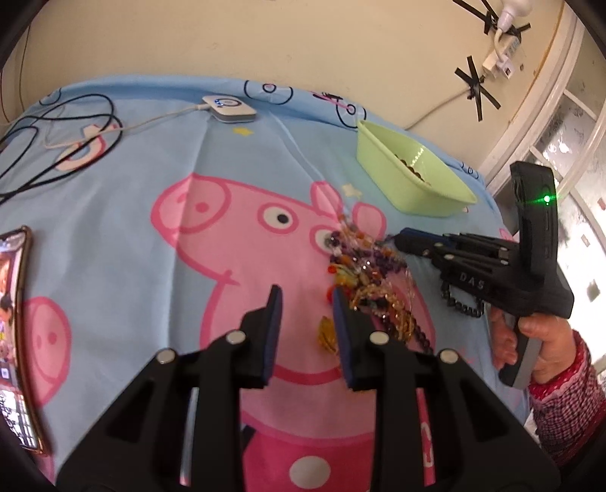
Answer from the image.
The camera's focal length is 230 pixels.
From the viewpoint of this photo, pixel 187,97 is 281 millimetres away.
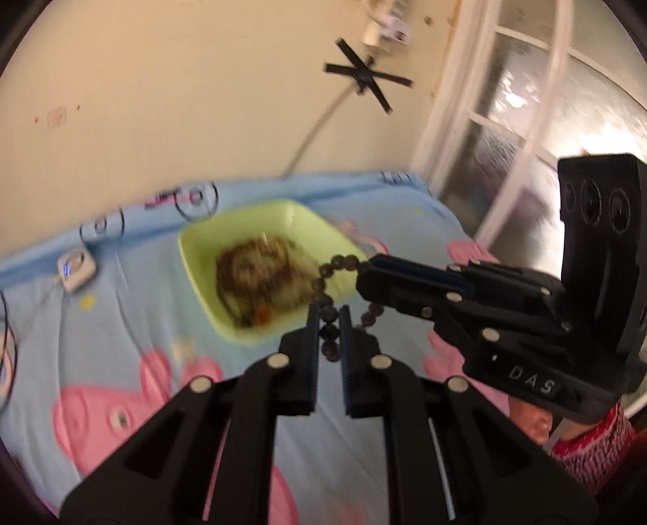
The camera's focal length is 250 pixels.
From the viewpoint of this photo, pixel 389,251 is 386 millimetres away.
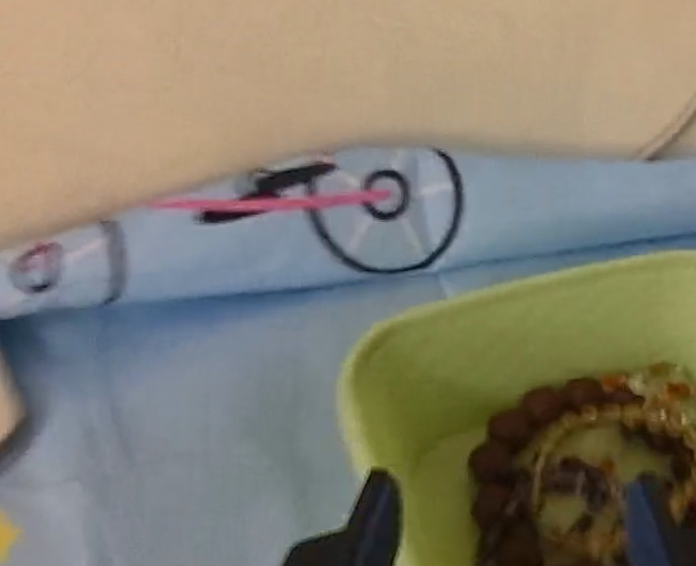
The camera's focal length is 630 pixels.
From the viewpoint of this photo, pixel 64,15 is 221 millimetres away.
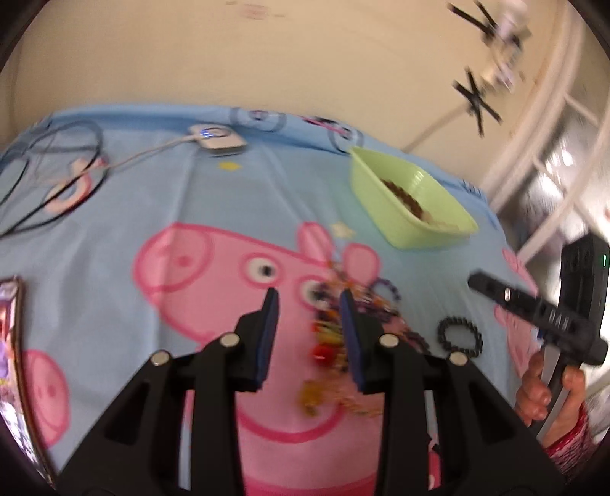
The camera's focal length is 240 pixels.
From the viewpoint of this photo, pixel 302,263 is 201 millimetres away.
